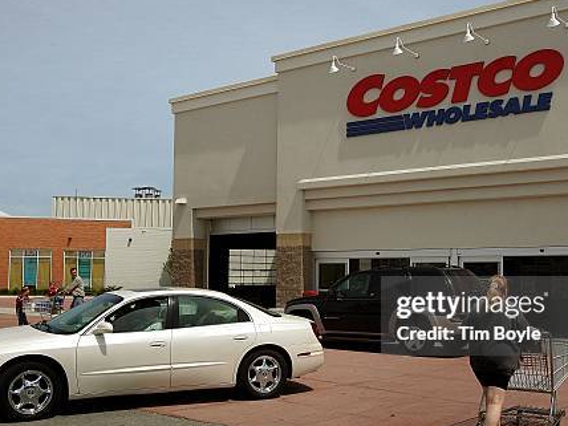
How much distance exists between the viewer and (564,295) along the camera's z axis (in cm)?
1828

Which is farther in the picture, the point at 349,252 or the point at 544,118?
the point at 349,252

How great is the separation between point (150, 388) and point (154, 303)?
3.50 feet

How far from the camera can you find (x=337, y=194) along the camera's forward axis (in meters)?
22.8

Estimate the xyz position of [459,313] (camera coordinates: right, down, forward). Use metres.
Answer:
(3.39, 1.94, 14.77)

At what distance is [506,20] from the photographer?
761 inches

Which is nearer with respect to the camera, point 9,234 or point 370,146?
point 370,146

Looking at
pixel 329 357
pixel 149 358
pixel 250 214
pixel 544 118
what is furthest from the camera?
pixel 250 214

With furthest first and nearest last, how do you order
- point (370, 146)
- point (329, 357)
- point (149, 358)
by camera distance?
1. point (370, 146)
2. point (329, 357)
3. point (149, 358)

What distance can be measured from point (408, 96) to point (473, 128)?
7.54ft

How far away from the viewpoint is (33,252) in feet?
159

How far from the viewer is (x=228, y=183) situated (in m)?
26.4

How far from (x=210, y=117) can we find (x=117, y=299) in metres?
17.8

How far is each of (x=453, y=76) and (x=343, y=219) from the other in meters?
5.39

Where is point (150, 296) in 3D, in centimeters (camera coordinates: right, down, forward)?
(-169, 106, 985)

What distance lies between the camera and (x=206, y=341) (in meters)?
9.82

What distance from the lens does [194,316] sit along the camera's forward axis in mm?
9999

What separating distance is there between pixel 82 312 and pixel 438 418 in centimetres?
465

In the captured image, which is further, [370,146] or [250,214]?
[250,214]

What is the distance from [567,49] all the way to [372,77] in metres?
5.75

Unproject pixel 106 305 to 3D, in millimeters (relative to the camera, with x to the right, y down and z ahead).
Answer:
(-2233, 1173, 9801)

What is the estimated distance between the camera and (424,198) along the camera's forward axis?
68.2 ft

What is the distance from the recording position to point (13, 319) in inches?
1019
